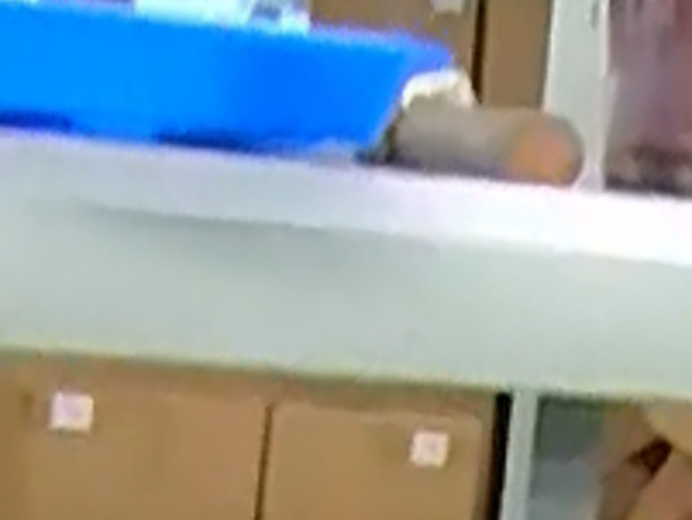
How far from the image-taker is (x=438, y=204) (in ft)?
1.913

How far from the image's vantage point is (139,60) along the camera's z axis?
0.544 metres

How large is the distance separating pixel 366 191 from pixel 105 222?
7.9 centimetres

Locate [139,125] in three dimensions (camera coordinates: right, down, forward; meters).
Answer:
(-0.063, -0.041, 0.591)

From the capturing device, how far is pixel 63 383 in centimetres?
266.4

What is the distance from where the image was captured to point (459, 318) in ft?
1.995

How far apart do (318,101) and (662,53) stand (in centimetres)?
22.1

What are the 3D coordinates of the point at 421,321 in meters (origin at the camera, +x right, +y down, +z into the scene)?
(0.024, 0.020, 0.610)

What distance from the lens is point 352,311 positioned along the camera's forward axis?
1.984ft

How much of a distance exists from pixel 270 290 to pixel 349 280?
25 millimetres

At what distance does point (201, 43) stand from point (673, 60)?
10.27 inches

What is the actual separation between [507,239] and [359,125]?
6.2cm

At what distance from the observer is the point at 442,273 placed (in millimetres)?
599

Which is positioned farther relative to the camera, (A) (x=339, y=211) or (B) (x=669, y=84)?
(B) (x=669, y=84)

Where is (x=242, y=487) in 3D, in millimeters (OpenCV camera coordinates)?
(-154, 339, 2869)

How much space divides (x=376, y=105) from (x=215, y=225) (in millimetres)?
58

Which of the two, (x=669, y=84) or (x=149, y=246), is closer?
(x=149, y=246)

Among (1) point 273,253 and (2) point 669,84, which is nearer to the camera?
(1) point 273,253

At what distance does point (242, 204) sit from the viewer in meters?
0.559

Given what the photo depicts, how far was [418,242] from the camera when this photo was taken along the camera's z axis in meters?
0.589

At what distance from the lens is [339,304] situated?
0.603 metres
